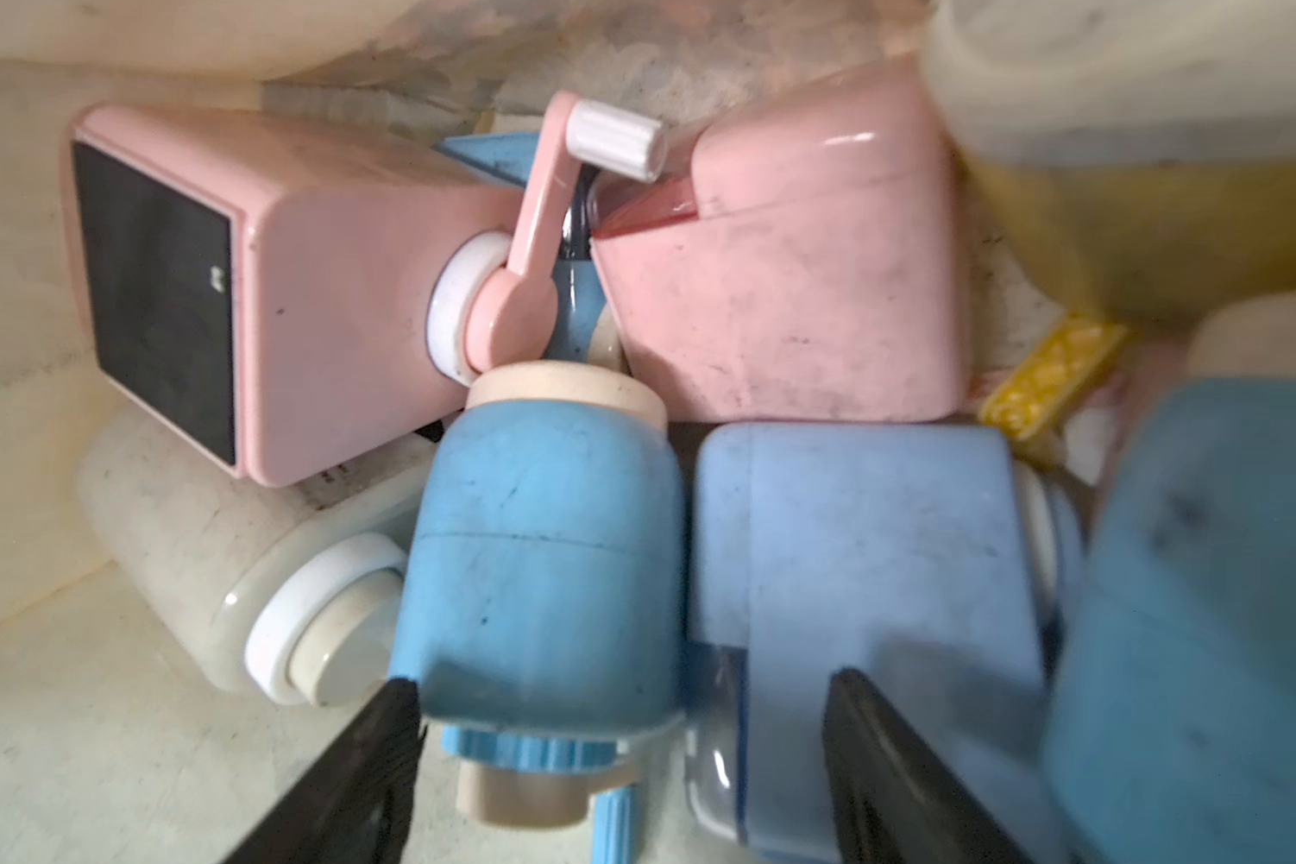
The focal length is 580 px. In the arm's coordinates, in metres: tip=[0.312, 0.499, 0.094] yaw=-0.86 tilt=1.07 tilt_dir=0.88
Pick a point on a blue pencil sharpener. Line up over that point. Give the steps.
Blue pencil sharpener: pixel (543, 557)
Spot straight below the gripper: (629, 725)
Error right in the picture ≈ -0.012 m
Error up in the picture ≈ 0.025 m
Picture right, in the arm's axes = (cos(yaw), sin(yaw)) = (cos(-0.86), sin(-0.86)) = (0.652, -0.758)
Picture up, in the arm's axes = (-sin(yaw), cos(yaw)) = (0.758, 0.652)
Move = error right · picture right + error up · picture up = -0.012 · (0.652, -0.758) + 0.025 · (0.758, 0.652) = (0.011, 0.025) m
New position = tip + move = (0.312, 0.499) + (0.011, 0.025) = (0.323, 0.524) m
Distance to move = √(0.011² + 0.025²) = 0.027 m
Lined up before the move (within 0.02 m)? 0.027 ≥ 0.02, so no
